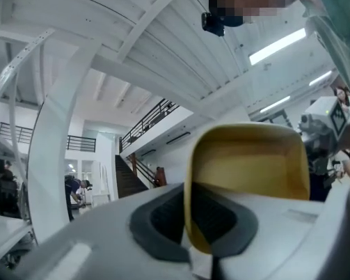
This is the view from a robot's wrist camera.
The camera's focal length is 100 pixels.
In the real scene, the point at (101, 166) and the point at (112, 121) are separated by 3.67 metres, point to point.
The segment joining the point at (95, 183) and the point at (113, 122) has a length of 3.73 metres.
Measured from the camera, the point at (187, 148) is 3.98 metres away.
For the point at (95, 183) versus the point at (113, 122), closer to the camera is the point at (95, 183).
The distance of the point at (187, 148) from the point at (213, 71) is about 2.83 metres.
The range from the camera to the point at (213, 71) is 1.69 metres.
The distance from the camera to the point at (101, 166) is 3.01 metres.
